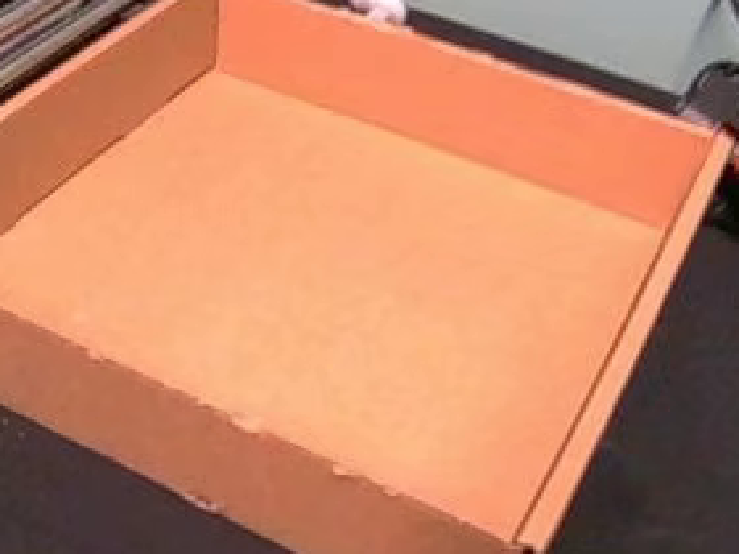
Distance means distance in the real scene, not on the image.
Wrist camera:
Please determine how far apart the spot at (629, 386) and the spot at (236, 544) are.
About 13.3 cm apart.
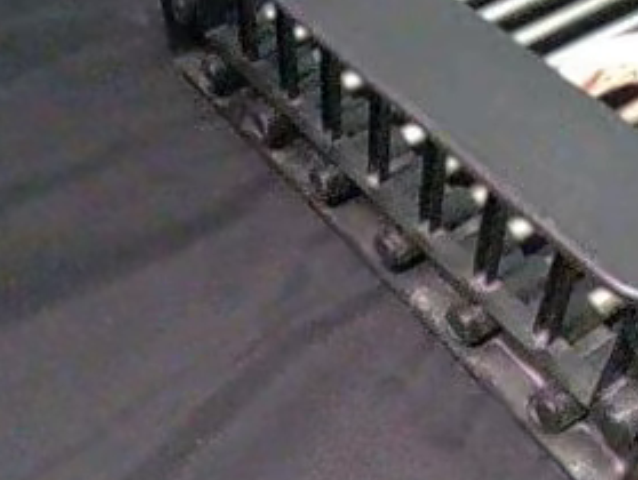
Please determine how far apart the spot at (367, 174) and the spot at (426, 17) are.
About 7.0 cm apart.
